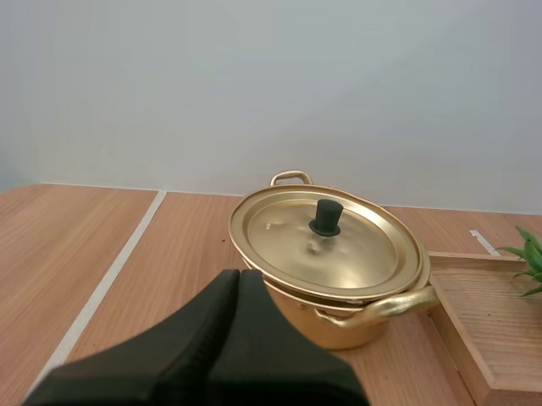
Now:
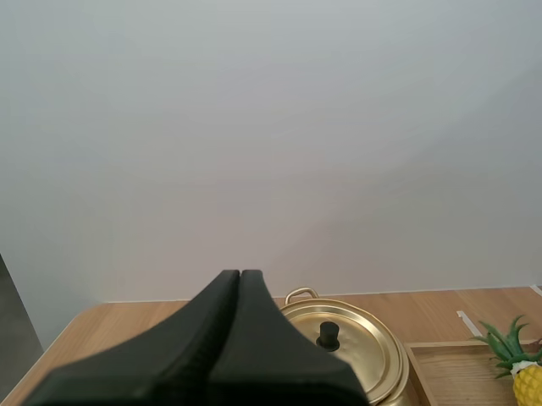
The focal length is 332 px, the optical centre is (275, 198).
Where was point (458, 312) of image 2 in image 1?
[472, 231]
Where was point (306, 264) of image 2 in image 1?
[298, 158]
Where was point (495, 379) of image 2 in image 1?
[521, 297]
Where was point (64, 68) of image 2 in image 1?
out of view
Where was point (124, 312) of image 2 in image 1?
[65, 194]
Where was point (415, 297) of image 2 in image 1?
[421, 213]
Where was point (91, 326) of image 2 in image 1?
[18, 204]
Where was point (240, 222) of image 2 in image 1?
[221, 89]
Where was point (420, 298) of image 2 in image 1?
[427, 214]
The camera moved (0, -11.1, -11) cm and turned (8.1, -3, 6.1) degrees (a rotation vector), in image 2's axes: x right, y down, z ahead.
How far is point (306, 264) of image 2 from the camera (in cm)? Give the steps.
In image 1: (298, 158)
Lens distortion: small
With the camera's turn undone = (298, 158) rotated by (-8.1, 3, -6.1) degrees = (313, 202)
Disparity in y = 202 - 264 = -62 px
Pixels from centre = 202 - 198 = 4 px
Depth = (focal length * move down - pixels from centre * move ahead) / disparity = (332 * (-11.1) - 4 * (-11)) / (-62) = (-3685.2 - (-44)) / (-62) = -3641.2 / (-62) = 58.7 cm
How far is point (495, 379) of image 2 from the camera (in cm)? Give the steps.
In image 1: (521, 297)
Lens distortion: small
With the camera's turn undone = (521, 297) rotated by (-8.1, 3, -6.1) degrees = (575, 325)
Disparity in x = 575 - 495 = 80 px
Pixels from centre = 575 - 275 = 300 px
Depth = (focal length * move right - pixels from centre * move ahead) / disparity = (332 * 0 - 300 * (-11)) / 80 = (0 - (-3300)) / 80 = 3300 / 80 = 41.2 cm
